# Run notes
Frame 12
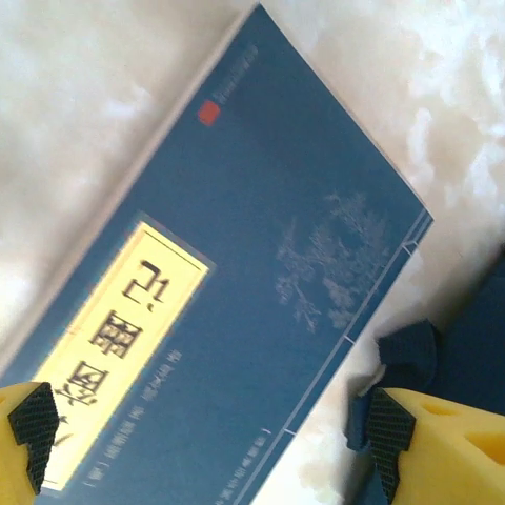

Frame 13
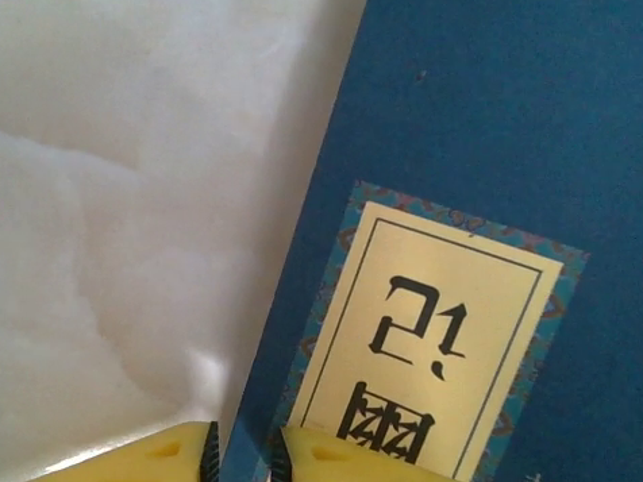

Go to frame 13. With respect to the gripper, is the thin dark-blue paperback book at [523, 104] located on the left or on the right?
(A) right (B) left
(A)
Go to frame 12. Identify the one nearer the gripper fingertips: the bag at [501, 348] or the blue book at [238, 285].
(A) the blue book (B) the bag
(A)
